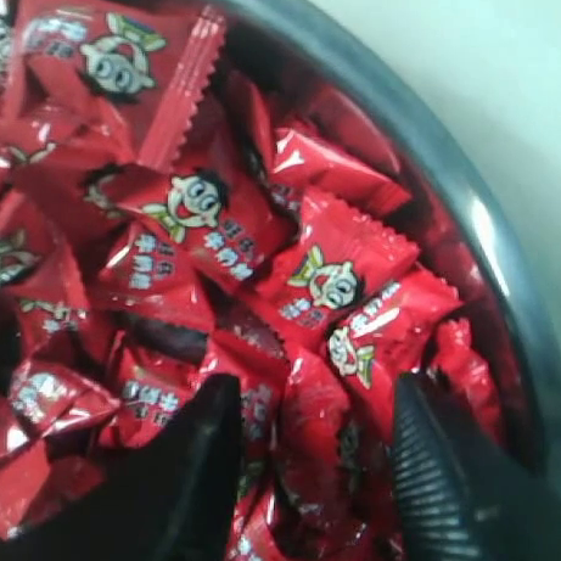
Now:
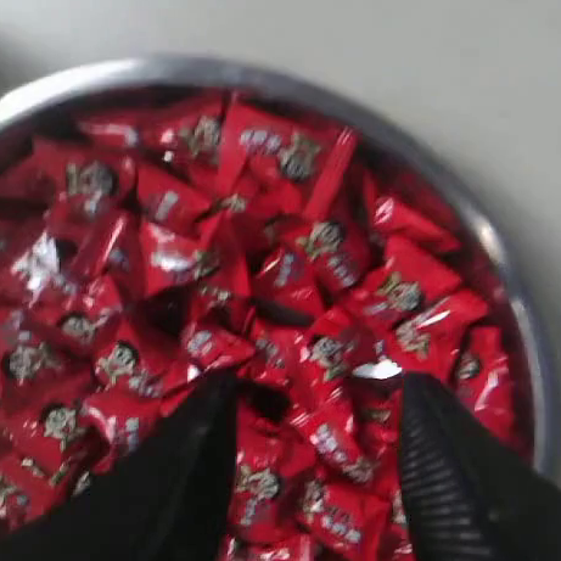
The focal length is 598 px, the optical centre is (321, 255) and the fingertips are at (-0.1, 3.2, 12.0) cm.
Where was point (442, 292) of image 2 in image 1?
[390, 274]
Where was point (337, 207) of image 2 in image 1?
[211, 149]
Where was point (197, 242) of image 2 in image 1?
out of view
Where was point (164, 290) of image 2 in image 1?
out of view
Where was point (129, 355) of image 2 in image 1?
out of view
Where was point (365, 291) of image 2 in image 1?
[275, 283]
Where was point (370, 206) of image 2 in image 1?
[265, 143]
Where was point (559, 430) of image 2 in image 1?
out of view
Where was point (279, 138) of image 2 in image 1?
[82, 25]
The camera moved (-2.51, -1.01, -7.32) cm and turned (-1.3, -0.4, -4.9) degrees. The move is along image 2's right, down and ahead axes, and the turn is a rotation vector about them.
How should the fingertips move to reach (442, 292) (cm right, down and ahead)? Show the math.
Same point in image 1: (390, 274)
Lens distortion: small
Corrected for the turn = (390, 274) rotated by (1.3, 0.4, 4.9) degrees = (393, 266)
Disparity in x = 393 − 442 = -49 px
Pixels from centre = 393 − 321 = 72 px
Depth = (focal length × move right − pixels from centre × move ahead) / disparity = (598 × (-2.51) − 72 × (-7.32)) / (-49) = (-1500.98 − (-527.04)) / (-49) = -973.94 / (-49) = 19.9 cm
Right of the camera = (x − centre x) × depth / focal length = (442 − 321) × 19.9 / 598 = 4.0 cm
Down from the camera = (y − centre y) × depth / focal length = (292 − 255) × 19.9 / 598 = 1.2 cm
From the fingertips = (right, down, depth) − fingertips = (4.0, 1.2, 19.9) − (-0.1, 3.2, 12.0) = (4.1, -2.0, 7.9) cm
Would the fingertips close on that exact spot? no
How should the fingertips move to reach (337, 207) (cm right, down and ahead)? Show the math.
Same point in image 1: (211, 149)
Lens distortion: small
Corrected for the turn = (211, 149) rotated by (1.3, 0.4, 4.9) degrees = (225, 126)
Disparity in x = 225 − 337 = -112 px
Pixels from centre = 225 − 321 = -96 px
Depth = (focal length × move right − pixels from centre × move ahead) / disparity = (598 × (-2.51) − (-96) × (-7.32)) / (-112) = (-1500.98 − 702.72) / (-112) = -2203.7 / (-112) = 19.7 cm
Right of the camera = (x − centre x) × depth / focal length = (337 − 321) × 19.7 / 598 = 0.5 cm
Down from the camera = (y − centre y) × depth / focal length = (207 − 255) × 19.7 / 598 = -1.6 cm
From the fingertips = (right, down, depth) − fingertips = (0.5, -1.6, 19.7) − (-0.1, 3.2, 12.0) = (0.6, -4.8, 7.7) cm
Would the fingertips close on that exact spot? no
